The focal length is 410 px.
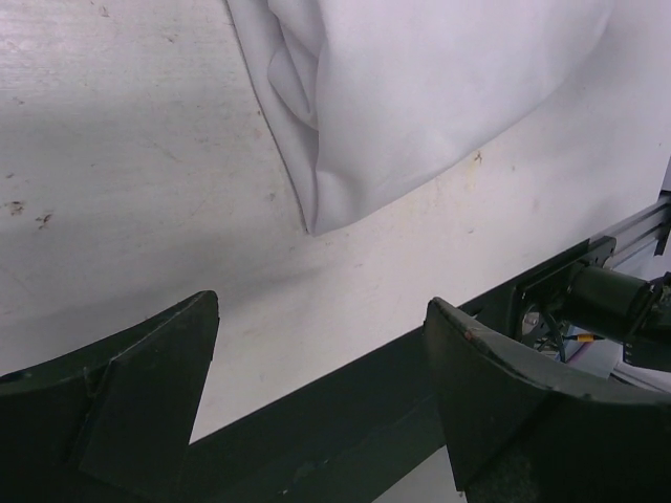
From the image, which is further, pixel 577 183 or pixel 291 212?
pixel 577 183

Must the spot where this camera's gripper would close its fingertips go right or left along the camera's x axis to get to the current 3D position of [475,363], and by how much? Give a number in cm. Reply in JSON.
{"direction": "right", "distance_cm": 3.8}

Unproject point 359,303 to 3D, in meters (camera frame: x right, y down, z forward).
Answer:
(0.014, 0.026, 0.232)

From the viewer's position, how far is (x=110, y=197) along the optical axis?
13.8 cm

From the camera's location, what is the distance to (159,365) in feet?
0.33

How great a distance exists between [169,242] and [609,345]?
65.1cm

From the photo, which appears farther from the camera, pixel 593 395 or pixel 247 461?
pixel 247 461

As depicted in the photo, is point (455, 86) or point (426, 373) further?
point (426, 373)

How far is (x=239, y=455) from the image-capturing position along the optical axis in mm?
208

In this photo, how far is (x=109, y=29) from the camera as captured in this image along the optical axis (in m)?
0.12

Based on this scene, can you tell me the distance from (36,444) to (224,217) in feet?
0.38

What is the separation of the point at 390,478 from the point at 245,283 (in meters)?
0.22

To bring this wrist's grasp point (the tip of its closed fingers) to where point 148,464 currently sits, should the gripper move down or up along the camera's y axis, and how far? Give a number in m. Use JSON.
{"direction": "down", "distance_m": 0.032}

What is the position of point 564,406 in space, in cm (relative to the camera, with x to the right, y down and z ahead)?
(3.3, 2.1, 5.8)

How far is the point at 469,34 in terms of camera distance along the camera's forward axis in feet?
0.58

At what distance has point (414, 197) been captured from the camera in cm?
23.4

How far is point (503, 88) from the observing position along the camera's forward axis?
0.20m

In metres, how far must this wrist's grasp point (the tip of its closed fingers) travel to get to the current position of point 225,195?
0.06

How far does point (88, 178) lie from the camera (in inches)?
5.21

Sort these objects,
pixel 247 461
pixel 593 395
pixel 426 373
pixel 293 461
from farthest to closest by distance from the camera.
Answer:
pixel 426 373, pixel 293 461, pixel 247 461, pixel 593 395

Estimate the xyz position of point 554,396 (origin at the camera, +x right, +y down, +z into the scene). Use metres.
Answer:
(0.034, 0.021, 0.062)

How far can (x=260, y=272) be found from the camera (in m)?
0.18

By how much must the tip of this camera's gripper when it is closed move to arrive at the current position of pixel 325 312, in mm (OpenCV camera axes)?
(1, 13, 68)

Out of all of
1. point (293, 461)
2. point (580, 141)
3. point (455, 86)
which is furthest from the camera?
point (580, 141)

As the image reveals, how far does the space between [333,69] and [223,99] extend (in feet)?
0.14

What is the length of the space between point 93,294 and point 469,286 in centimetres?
24.2

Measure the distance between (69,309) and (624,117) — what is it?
468 millimetres
